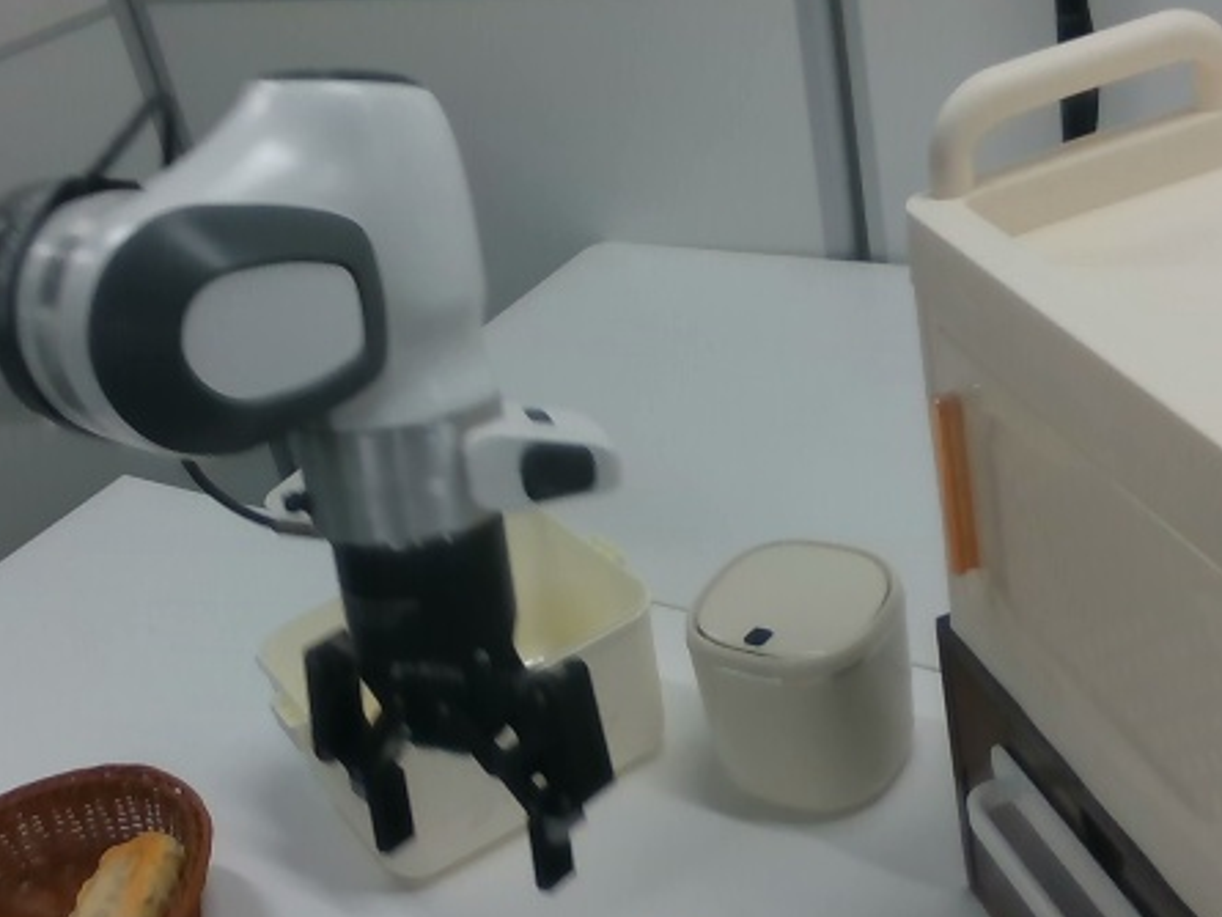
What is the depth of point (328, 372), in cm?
60.1
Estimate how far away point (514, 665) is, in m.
0.708
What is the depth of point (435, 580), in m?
0.676
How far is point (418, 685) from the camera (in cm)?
72.2
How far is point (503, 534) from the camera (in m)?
0.700
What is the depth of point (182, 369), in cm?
57.2
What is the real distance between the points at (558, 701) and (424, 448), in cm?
11.8
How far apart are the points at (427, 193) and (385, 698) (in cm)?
22.2
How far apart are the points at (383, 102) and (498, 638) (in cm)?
22.1
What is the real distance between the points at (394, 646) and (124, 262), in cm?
19.8
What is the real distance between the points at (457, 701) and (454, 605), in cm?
4.9
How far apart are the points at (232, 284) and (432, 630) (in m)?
0.176
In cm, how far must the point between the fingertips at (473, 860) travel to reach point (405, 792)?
4.9
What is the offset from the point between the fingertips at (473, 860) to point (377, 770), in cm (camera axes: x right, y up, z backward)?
-4.5, 4.0, -0.8
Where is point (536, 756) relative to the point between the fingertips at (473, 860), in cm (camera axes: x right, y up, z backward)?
2.9, 5.2, 3.6
